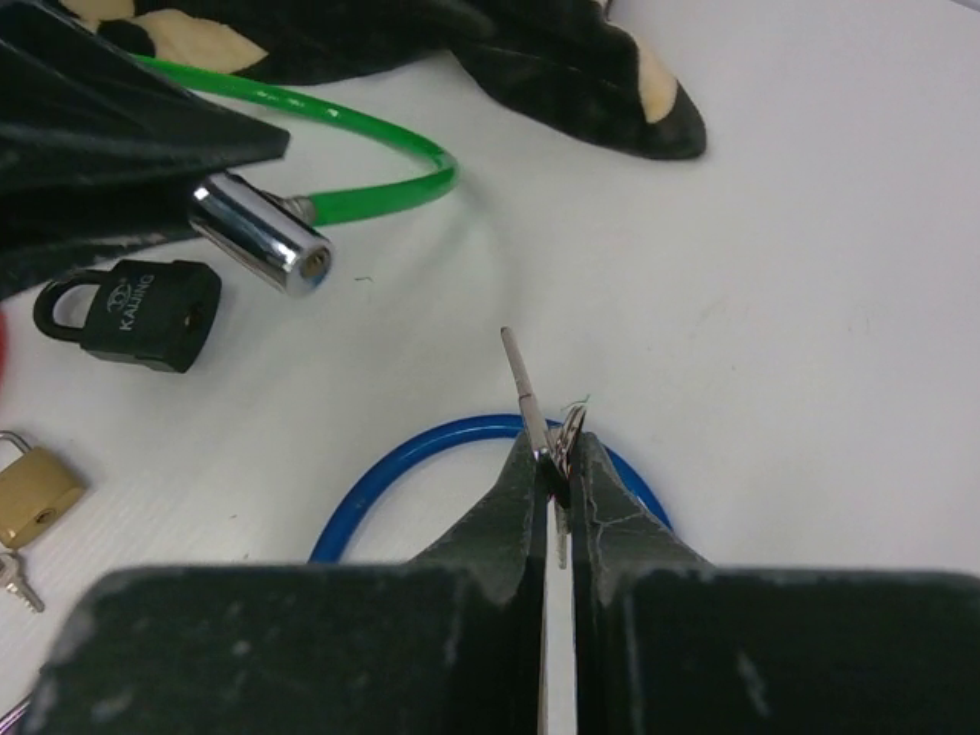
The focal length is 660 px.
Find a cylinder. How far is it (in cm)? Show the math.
Pixel: (258, 235)
Edge pixels: (196, 186), (323, 279)
Size in pixels = sqrt((323 - 196)**2 + (279 - 186)**2) = 157 px
Real size ~ 4.6 cm
Depth = focal length * real size / size in pixels = 660 * 4.6 / 157 = 19.3 cm
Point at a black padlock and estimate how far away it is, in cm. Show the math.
Pixel: (140, 314)
Edge pixels: (36, 302), (214, 320)
Size in pixels = sqrt((214 - 36)**2 + (320 - 302)**2) = 179 px
Real size ~ 9.2 cm
Depth = focal length * real size / size in pixels = 660 * 9.2 / 179 = 33.9 cm
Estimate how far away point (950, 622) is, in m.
0.03
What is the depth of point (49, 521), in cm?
30.6
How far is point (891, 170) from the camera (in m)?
0.40
